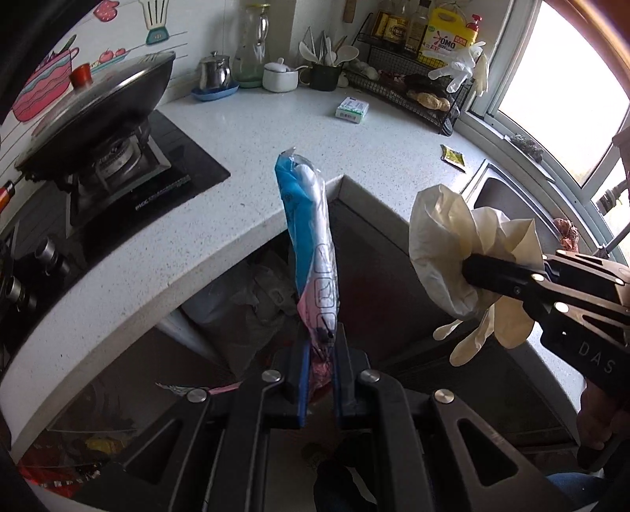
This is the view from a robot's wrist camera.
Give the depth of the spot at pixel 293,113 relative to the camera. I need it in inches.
It's about 17.6 inches away.
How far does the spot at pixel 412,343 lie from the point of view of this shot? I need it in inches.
Somewhere near 20.0 inches.
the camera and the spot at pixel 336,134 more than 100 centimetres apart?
no
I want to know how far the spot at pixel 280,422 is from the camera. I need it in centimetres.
It's roughly 6.1 centimetres from the lens.
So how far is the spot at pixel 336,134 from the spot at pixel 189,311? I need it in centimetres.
Around 52.4 centimetres, point to point.
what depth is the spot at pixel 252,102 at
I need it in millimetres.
466 millimetres from the camera.
